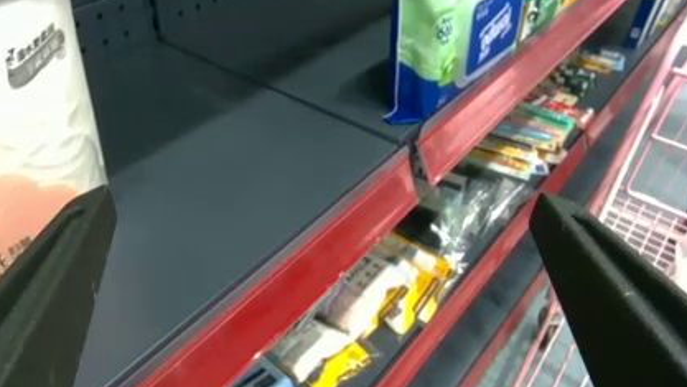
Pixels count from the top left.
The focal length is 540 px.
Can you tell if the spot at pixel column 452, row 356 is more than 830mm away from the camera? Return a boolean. true
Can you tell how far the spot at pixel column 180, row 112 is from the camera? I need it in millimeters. 443
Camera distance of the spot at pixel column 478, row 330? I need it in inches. 48.4
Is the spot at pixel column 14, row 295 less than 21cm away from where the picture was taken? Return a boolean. true
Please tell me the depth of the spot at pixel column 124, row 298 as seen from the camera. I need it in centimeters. 28.7
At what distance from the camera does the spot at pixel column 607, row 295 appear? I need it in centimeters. 10.3
